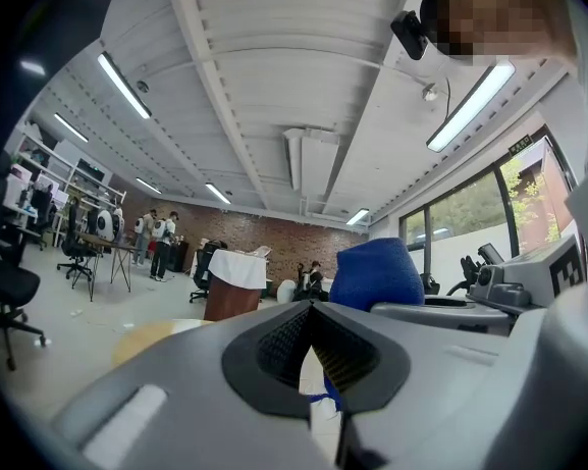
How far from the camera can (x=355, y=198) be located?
333.7 centimetres

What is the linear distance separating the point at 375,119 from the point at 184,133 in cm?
307.8

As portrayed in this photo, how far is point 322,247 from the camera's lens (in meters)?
4.452

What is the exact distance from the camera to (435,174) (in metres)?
1.735

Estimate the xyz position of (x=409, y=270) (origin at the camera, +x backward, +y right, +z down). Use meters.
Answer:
(-0.103, 0.092, 0.030)

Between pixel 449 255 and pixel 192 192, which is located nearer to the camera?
pixel 449 255

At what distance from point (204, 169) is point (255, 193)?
4.644ft

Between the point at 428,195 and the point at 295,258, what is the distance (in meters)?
3.569

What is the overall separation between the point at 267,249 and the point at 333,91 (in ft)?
6.171

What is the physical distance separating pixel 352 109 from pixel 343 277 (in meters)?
2.043

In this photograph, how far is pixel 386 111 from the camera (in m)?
1.246

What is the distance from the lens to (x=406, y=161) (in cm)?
186.8

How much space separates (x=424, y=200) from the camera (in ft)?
7.680

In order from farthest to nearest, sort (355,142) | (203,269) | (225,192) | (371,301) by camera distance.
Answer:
(225,192), (203,269), (355,142), (371,301)

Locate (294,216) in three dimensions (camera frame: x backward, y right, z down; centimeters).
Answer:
(-473.5, -0.4, -57.0)

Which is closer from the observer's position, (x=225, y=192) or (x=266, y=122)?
(x=266, y=122)

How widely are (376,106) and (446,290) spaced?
2.845 m

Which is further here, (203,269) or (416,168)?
(203,269)

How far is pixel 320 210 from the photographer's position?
4201 millimetres

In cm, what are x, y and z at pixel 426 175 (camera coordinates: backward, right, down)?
(-194.6, 222.2, -99.3)

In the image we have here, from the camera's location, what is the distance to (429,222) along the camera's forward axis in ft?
7.450

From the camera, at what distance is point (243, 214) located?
478.1 centimetres

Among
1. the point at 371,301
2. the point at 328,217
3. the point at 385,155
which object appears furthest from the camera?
the point at 328,217
